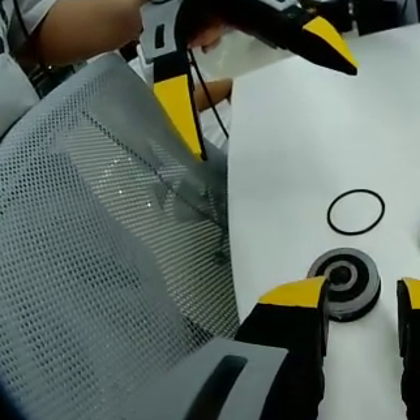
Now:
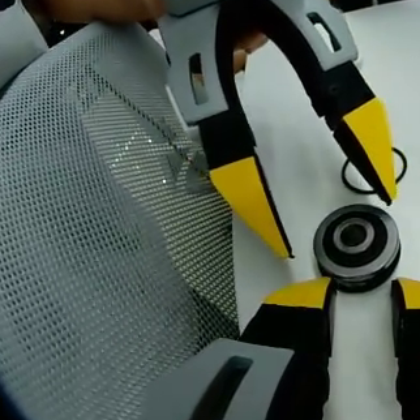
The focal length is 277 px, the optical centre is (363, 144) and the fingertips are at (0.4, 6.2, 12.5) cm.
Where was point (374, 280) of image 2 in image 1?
[360, 311]
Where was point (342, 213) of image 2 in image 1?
[330, 256]
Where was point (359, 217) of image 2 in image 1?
[344, 259]
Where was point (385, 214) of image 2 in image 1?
[366, 256]
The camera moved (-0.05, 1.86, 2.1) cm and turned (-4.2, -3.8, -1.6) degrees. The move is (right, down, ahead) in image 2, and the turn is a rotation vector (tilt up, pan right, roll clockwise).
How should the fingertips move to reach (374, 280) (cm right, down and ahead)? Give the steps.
Match in image 1: (360, 311)
Lens distortion: too large to triangulate
Estimated depth: about 11.3 cm
Right of the camera: about 0.5 cm
Down from the camera: about 6.1 cm
Offset = (right, down, depth) - fingertips = (0.5, 6.1, 11.3) - (0.4, 6.2, 12.5) = (0.1, -0.1, -1.2) cm
Is that point where the fingertips would close? yes
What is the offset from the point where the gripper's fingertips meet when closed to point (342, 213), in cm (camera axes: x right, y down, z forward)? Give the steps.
Match in image 1: (330, 256)
Lens distortion: too large to triangulate
Estimated depth: about 13.6 cm
Right of the camera = (x - centre x) * depth / focal length = (342 - 363) * 13.6 / 277 = -1.0 cm
Down from the camera = (y - centre y) * depth / focal length = (213 - 144) * 13.6 / 277 = 3.4 cm
Offset = (right, down, depth) - fingertips = (-1.0, 3.4, 13.6) - (0.4, 6.2, 12.5) = (-1.4, -2.8, 1.1) cm
Is that point where the fingertips would close? no
